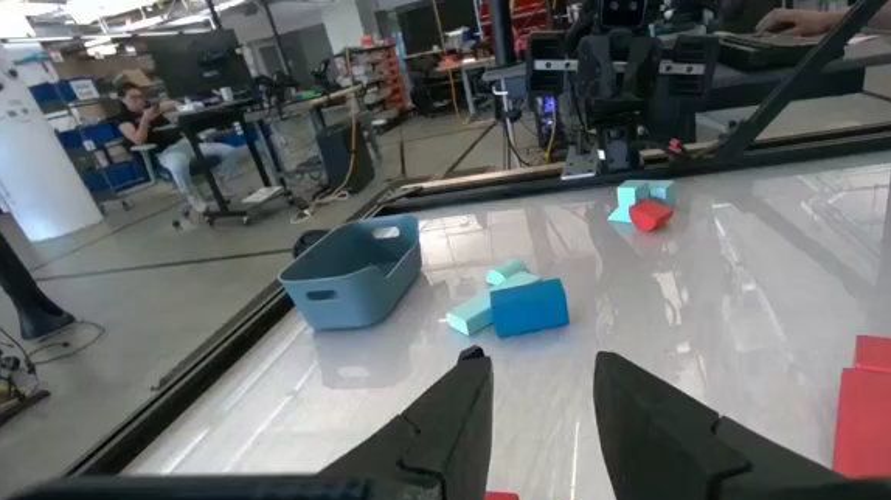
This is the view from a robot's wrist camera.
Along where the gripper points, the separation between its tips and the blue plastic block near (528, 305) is 9.7 inches.
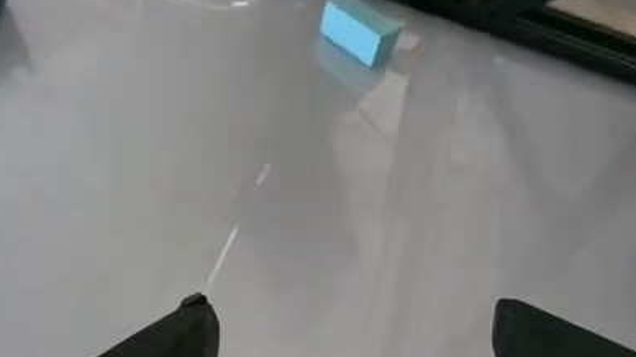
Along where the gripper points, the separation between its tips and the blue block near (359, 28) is 14.8 inches.
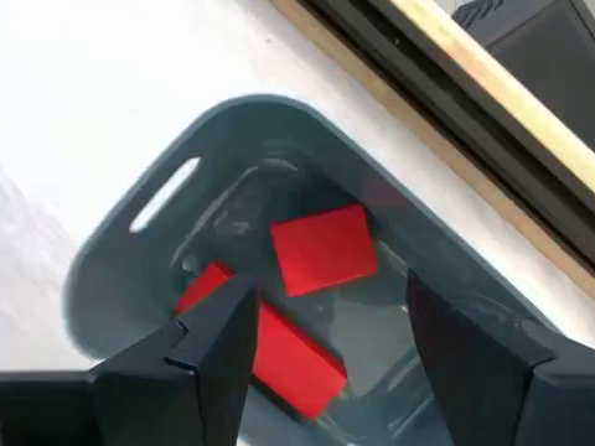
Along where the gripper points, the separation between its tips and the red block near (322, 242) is 2.1 inches.
